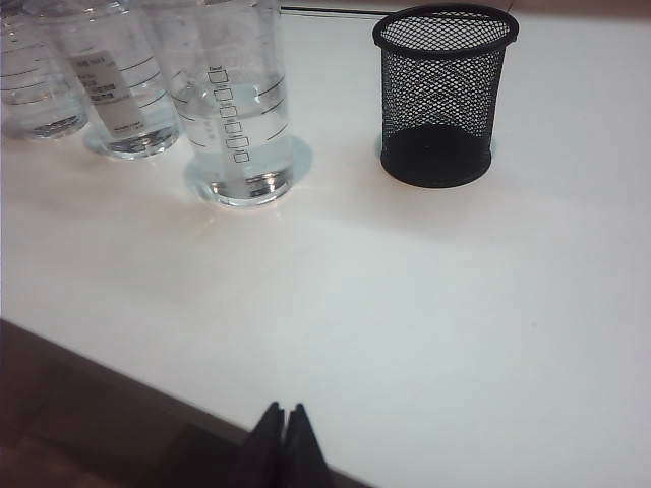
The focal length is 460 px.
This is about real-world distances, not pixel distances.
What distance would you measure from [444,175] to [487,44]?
9.0 centimetres

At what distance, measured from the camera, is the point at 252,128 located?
11.82 inches

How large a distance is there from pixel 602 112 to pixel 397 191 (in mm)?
207

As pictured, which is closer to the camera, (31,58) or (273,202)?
(273,202)

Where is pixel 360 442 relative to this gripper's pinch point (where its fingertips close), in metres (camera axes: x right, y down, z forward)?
(0.022, 0.051, 0.108)

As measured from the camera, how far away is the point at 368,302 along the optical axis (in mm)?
263

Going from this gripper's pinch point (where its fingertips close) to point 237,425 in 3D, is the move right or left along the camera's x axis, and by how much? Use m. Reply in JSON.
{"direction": "left", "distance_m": 0.035}

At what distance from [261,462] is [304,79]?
468mm

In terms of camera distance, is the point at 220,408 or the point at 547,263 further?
the point at 547,263

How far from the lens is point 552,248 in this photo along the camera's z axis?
0.28m

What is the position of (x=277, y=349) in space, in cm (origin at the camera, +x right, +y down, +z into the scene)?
(-2.9, 5.6, 24.4)

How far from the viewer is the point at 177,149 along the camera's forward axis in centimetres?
40.8

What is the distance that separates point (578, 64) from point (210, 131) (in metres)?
0.39

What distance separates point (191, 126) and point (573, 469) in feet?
0.91

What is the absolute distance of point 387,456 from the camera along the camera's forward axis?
199 mm

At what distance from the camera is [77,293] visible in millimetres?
287

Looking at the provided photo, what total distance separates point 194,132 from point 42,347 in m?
0.16

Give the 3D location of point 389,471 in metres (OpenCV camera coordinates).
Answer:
(0.024, 0.096, 0.195)

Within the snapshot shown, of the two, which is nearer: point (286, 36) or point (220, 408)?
point (220, 408)

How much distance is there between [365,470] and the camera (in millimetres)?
196

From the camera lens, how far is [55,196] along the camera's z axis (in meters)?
0.37

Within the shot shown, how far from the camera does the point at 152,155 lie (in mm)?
404

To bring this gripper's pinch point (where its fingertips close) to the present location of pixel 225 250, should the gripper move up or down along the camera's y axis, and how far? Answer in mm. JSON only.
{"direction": "up", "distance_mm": 32}

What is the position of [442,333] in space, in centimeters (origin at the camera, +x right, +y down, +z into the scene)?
(5.9, 4.8, 24.3)

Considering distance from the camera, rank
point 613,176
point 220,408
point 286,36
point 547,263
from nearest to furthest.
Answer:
1. point 220,408
2. point 547,263
3. point 613,176
4. point 286,36

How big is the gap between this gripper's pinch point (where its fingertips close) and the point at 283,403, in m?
0.13

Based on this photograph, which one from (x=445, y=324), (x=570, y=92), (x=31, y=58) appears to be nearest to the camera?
(x=445, y=324)
